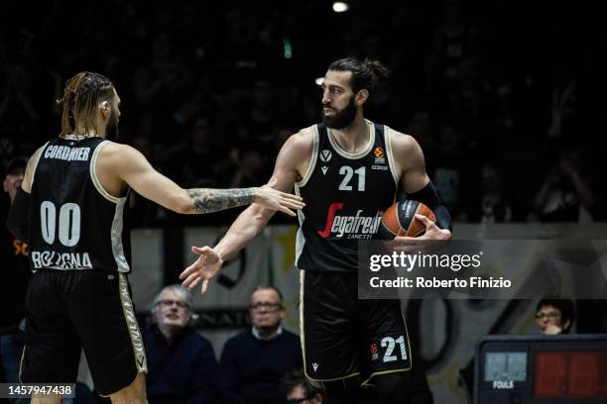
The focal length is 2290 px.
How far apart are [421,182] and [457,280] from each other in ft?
5.18

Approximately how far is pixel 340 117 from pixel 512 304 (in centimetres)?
628

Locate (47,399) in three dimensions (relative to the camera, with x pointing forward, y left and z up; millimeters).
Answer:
(13281, 1490, -1150)

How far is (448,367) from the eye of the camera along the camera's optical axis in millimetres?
20344

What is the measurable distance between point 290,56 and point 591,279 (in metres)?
5.79

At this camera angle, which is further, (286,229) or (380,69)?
(286,229)

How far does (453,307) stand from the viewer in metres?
20.5

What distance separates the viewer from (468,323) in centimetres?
2053

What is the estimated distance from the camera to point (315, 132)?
49.1 ft

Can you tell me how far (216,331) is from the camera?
2045cm

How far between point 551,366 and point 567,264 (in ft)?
18.2

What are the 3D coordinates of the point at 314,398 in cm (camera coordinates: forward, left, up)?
(1789, -9, -154)

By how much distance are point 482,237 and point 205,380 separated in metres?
3.17

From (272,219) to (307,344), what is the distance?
6.39 metres

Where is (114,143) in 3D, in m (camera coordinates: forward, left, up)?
(13.22, 1.09, 0.34)

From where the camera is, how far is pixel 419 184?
49.8 feet

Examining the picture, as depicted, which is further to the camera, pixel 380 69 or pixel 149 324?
pixel 149 324

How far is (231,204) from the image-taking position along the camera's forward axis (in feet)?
44.4

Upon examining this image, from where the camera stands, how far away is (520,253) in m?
20.4

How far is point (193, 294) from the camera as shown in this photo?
67.1ft

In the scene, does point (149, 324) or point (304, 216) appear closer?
point (304, 216)
